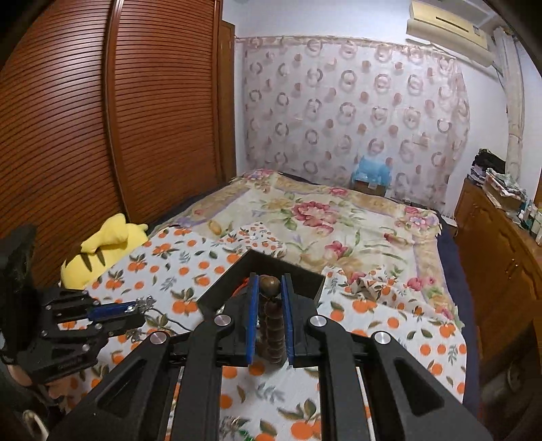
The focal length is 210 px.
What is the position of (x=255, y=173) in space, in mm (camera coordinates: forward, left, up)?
(1482, 104, 404)

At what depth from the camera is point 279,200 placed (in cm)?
124.4

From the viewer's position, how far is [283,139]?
6.664 feet

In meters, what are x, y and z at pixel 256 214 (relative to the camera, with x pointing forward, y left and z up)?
(1.099, 0.070, 0.077)

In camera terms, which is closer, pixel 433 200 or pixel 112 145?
pixel 112 145

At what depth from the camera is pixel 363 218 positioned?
3.527 ft

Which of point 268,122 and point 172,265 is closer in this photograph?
point 172,265

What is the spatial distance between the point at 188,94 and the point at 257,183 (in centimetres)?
72.9

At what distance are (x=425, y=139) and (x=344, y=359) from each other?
2079 mm

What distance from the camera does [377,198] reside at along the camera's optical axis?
1221mm

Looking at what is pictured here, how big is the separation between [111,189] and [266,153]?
1738mm

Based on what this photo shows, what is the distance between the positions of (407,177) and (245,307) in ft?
6.82

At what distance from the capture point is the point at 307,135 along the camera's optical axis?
75.00 inches

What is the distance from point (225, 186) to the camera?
4.350 ft

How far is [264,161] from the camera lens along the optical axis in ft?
7.43

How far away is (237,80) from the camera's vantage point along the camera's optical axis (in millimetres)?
1830

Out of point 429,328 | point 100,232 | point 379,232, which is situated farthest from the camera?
point 379,232
